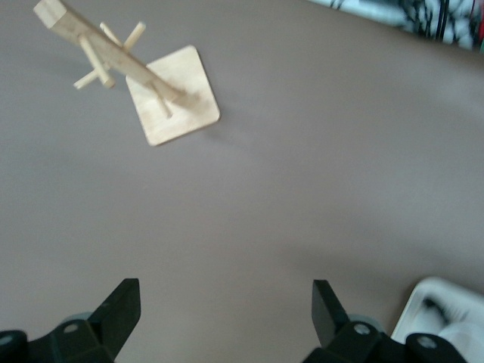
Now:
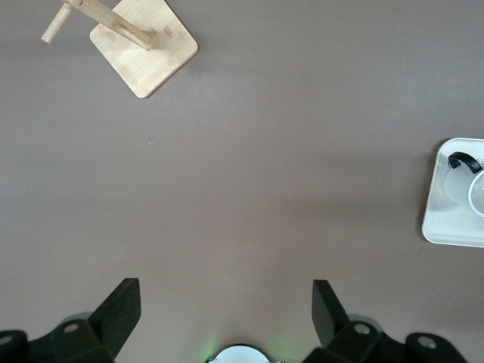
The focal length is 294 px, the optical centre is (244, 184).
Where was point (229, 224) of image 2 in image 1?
[195, 289]
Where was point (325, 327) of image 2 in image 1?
on the gripper
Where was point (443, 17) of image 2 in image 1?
[447, 163]
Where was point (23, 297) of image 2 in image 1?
out of view
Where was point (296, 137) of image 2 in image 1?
[284, 227]
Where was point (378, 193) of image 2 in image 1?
[348, 306]
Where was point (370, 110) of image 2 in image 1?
[361, 224]
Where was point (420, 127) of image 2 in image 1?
[403, 255]
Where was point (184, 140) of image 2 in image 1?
[179, 195]
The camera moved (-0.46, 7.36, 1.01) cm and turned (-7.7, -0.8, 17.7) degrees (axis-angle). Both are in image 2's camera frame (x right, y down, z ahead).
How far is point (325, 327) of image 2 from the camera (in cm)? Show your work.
Match in image 1: it moves with the camera, so can't triangulate
Depth by eye: about 12.5 cm
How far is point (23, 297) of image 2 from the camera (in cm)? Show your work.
Match in image 1: out of view, so can't triangulate
Depth by eye: about 73.0 cm
